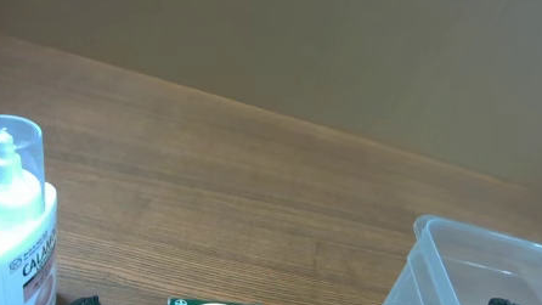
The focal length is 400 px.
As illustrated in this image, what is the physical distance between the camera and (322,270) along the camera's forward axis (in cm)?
35.3

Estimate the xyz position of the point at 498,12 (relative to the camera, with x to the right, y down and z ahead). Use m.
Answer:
(0.310, -0.190, 0.526)

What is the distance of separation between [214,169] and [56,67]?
0.911ft

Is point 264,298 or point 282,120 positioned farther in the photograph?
point 282,120

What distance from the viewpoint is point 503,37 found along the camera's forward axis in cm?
54.0

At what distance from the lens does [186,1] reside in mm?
552

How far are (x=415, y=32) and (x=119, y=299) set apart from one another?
491 mm

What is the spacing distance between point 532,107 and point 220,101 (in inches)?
18.92

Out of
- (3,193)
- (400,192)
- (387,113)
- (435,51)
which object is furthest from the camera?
(387,113)

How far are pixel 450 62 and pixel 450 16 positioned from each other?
6.5cm

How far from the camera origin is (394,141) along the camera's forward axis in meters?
0.64

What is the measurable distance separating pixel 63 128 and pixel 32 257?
0.920 ft

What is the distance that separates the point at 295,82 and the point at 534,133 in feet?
1.29

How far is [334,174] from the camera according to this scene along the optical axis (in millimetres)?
509

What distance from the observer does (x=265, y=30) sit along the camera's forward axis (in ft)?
1.85

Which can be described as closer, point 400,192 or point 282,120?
point 400,192

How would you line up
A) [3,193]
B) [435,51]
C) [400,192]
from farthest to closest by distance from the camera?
[435,51], [400,192], [3,193]

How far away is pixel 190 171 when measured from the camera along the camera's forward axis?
42.9 cm

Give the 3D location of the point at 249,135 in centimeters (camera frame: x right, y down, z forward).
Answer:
(-2.7, -2.2, 53.7)

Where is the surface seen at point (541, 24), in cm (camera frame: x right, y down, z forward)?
(37.3, -17.6, 52.8)

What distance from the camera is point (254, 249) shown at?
1.158ft

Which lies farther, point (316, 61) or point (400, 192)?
point (316, 61)

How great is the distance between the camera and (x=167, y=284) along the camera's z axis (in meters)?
0.30
